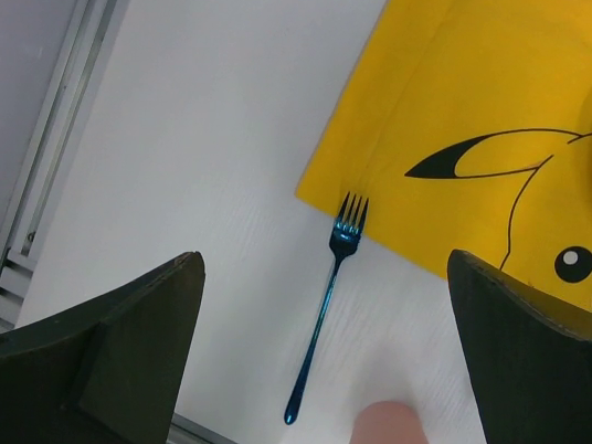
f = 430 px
farther one between the surface at <484, 281> and the surface at <468, 442> = surface at <468, 442>
3D distance between the surface at <535, 139> and the surface at <468, 442> (centimeters) = 26
depth of the surface at <421, 340> (centimeters) = 36
